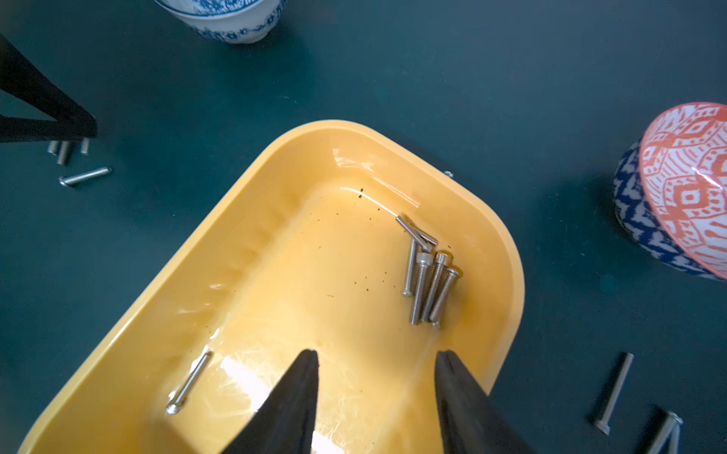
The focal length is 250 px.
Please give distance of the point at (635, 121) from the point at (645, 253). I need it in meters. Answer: About 0.12 m.
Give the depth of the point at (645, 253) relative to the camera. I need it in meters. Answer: About 0.21 m.
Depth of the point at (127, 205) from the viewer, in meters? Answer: About 0.21 m.
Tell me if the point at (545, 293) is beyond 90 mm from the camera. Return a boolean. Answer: True
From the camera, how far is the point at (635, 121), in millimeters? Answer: About 247 mm.
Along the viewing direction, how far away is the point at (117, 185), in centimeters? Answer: About 22 cm.
